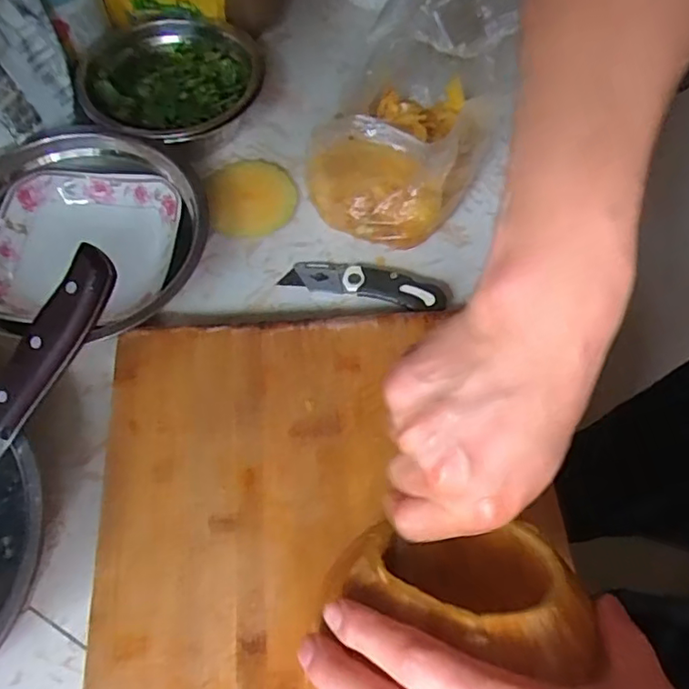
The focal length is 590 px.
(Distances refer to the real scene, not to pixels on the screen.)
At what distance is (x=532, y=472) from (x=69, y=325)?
0.875 feet

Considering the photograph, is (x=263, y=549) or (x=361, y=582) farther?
(x=263, y=549)

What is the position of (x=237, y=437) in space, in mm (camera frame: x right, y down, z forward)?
(-78, 68, 428)

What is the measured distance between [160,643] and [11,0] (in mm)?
488

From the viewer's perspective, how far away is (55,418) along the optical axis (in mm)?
456

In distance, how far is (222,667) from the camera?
36.1 cm

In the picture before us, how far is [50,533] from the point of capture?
1.374ft

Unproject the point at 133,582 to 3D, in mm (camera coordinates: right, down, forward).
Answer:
(-136, 153, 377)

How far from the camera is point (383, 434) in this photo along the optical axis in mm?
428

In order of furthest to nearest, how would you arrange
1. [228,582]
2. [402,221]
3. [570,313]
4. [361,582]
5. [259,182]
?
[259,182], [402,221], [228,582], [361,582], [570,313]

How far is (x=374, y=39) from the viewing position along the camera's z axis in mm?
498

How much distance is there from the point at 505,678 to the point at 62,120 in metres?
0.535

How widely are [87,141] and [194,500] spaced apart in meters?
0.323

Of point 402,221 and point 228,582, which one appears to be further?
point 402,221

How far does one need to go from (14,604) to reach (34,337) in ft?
0.489

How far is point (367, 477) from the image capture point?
16.28 inches

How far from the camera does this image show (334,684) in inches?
9.25

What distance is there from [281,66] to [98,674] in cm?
56.9

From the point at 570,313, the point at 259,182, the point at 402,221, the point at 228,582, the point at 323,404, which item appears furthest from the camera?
the point at 259,182

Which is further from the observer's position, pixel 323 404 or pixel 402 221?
pixel 402 221

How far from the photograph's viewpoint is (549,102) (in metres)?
0.235

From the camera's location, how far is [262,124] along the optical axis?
59.4 cm

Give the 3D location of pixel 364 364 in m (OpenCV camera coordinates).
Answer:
(0.016, 0.016, 0.451)
